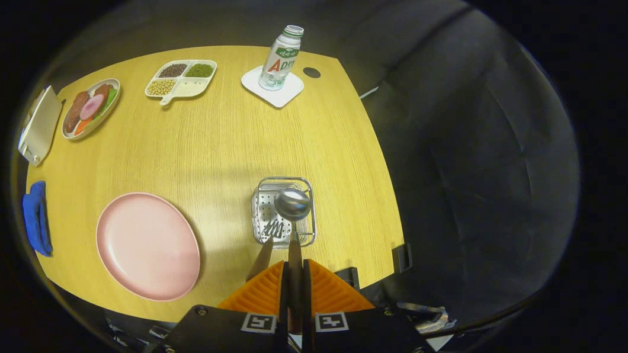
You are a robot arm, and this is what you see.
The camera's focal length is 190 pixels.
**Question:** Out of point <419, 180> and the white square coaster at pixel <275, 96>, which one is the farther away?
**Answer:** point <419, 180>

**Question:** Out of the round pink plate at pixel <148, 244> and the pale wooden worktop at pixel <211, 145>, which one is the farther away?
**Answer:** pale wooden worktop

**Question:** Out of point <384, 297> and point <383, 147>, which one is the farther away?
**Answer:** point <384, 297>

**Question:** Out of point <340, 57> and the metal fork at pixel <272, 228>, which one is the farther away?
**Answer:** point <340, 57>

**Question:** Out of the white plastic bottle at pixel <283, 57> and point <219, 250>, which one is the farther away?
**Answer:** white plastic bottle at pixel <283, 57>

